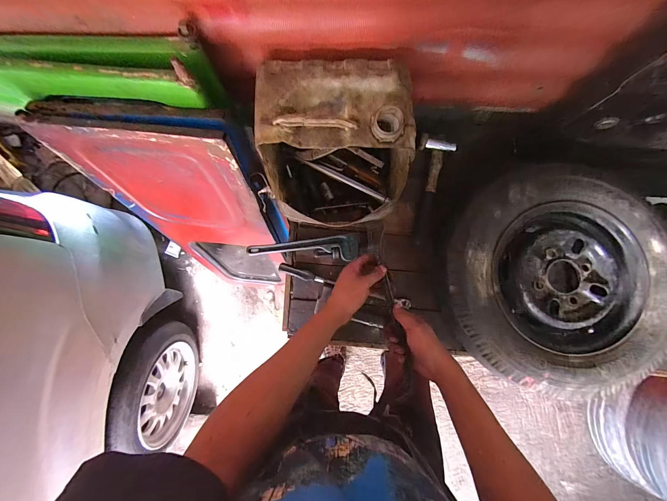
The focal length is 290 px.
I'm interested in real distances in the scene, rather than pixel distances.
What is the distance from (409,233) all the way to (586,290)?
1.323 feet

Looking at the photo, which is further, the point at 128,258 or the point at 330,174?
the point at 128,258

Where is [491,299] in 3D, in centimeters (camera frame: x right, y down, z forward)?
(33.9, 10.5, 61.4)

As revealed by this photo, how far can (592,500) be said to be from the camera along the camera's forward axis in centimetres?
127.7

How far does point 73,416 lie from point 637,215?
148.6 centimetres

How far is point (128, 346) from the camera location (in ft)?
3.212

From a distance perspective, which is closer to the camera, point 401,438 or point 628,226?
point 401,438

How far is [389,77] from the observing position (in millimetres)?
486

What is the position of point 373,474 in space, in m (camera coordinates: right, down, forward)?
(0.045, 0.250, 0.319)

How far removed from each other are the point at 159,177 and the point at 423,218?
24.84 inches

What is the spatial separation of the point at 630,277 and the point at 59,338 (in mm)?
1417

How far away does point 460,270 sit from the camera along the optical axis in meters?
0.622

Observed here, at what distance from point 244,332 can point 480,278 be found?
1219 mm

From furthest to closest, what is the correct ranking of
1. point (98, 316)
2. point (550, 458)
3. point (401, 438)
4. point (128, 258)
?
1. point (550, 458)
2. point (128, 258)
3. point (98, 316)
4. point (401, 438)

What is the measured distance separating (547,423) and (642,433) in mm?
334

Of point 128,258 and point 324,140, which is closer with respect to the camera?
point 324,140

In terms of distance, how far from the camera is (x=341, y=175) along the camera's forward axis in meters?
0.725

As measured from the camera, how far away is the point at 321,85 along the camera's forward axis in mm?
498

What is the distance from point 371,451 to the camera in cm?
35.0

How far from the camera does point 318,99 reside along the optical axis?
20.49 inches

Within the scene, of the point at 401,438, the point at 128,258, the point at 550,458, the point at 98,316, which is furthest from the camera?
the point at 550,458

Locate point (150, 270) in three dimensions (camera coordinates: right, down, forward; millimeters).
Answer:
(-714, 77, 1116)

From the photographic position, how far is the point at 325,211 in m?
0.727
